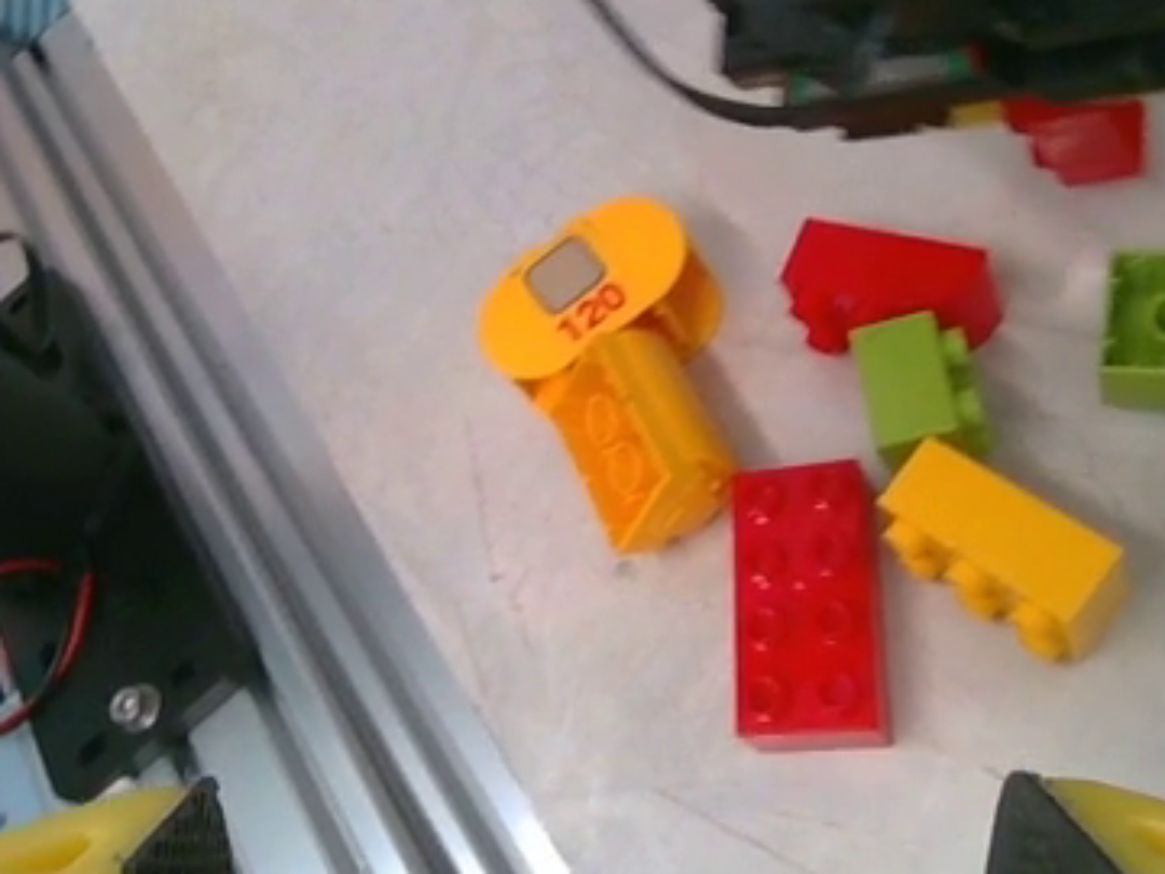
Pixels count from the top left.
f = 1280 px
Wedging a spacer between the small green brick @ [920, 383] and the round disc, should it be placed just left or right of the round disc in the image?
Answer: right
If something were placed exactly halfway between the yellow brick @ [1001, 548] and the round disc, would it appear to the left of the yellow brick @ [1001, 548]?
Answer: yes
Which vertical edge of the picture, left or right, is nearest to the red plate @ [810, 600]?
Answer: right
